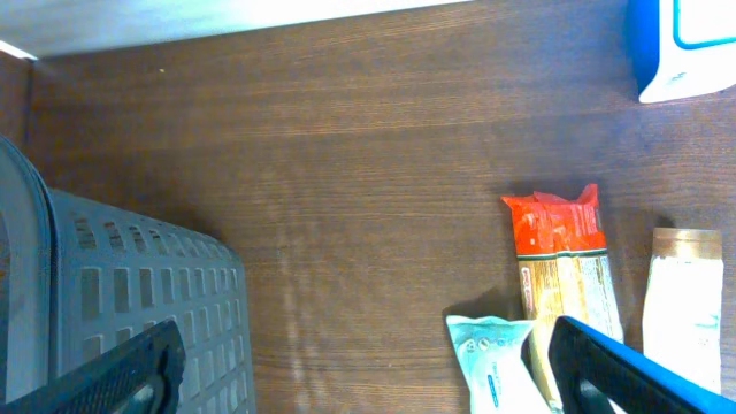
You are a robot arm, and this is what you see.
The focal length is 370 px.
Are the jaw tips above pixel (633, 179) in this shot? No
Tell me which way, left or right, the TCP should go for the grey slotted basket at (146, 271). Left
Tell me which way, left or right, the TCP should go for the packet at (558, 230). Right
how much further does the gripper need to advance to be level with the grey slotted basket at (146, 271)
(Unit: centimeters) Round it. 14 cm
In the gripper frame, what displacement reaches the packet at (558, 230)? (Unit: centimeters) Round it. 18 cm to the right, 10 cm down, 24 cm forward
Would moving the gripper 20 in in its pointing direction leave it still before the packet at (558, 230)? No
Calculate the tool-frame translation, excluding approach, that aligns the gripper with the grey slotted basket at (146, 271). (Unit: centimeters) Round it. 16 cm to the left, 8 cm down
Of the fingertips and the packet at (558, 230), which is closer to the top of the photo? The packet at (558, 230)
